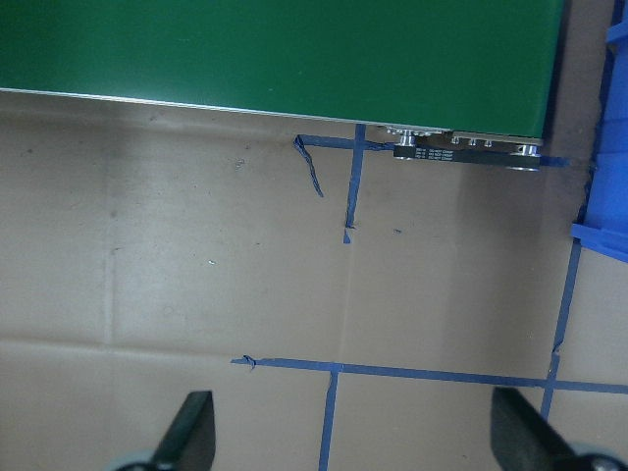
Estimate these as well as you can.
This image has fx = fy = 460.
- the spot at pixel (317, 109) distance from lens: 38.5 cm.
- measured depth of the spot at pixel (400, 81): 38.2 cm.
- the spot at pixel (402, 94)/the spot at pixel (531, 175) farther from lens: The spot at pixel (531, 175).
- farther from camera (the spot at pixel (182, 444) vs the spot at pixel (98, 244)): The spot at pixel (98, 244).
- the spot at pixel (398, 374) depth (from camera): 50.0 cm.
- measured distance the spot at pixel (317, 109) to the spot at pixel (182, 444): 31.6 cm.
